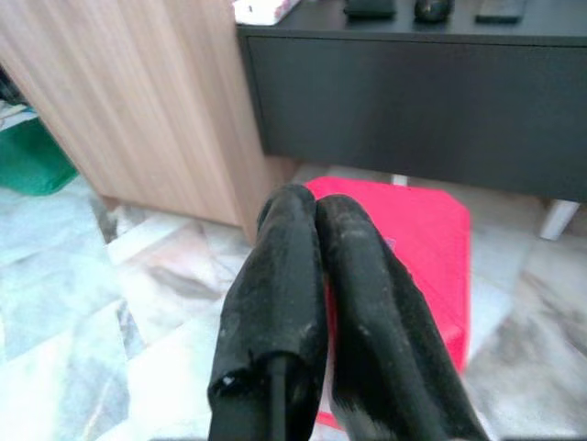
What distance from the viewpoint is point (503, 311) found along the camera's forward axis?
85.9 cm

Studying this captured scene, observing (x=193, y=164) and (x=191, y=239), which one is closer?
(x=193, y=164)

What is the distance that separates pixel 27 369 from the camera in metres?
0.90

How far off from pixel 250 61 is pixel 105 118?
15.35 inches

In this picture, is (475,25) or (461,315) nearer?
(461,315)

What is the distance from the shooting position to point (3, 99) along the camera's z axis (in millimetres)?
1380

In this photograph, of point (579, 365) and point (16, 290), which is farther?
point (16, 290)

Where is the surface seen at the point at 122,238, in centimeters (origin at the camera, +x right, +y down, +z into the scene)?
(-54.0, 8.0, 116.6)

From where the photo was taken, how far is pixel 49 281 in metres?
1.08

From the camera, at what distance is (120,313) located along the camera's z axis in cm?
98.0

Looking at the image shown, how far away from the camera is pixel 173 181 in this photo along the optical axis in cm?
98.5

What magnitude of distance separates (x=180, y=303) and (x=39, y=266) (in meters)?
0.51

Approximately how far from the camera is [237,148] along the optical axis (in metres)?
0.88

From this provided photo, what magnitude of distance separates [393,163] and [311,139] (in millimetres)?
211

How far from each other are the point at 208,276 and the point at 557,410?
84.1 centimetres

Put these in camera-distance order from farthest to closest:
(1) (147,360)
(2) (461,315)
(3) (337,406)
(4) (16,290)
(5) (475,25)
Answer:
(4) (16,290)
(1) (147,360)
(5) (475,25)
(2) (461,315)
(3) (337,406)

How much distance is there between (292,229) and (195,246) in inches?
42.60

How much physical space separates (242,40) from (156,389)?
0.80m

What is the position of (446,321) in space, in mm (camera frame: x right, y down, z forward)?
(174, 122, 413)

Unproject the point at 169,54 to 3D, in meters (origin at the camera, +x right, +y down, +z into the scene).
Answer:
(-0.230, -0.296, 0.686)

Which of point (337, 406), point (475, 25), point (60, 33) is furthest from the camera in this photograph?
point (60, 33)

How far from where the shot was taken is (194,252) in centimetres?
108.9

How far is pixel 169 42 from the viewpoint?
26.24 inches
